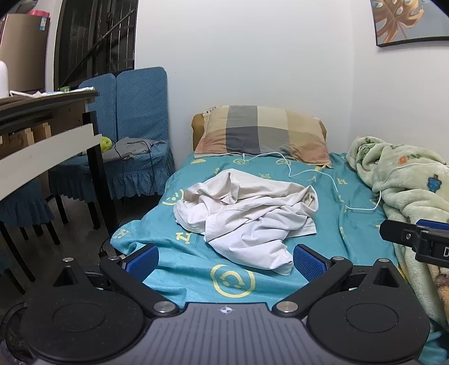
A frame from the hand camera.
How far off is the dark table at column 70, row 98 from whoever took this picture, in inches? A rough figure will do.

About 19 inches from the camera.

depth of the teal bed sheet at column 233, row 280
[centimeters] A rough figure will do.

The depth is 32 centimeters.

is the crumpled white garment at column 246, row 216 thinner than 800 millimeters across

yes

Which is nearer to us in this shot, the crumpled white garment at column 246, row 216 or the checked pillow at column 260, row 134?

the crumpled white garment

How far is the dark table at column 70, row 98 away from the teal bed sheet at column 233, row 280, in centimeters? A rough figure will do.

That's roughly 71 centimeters.

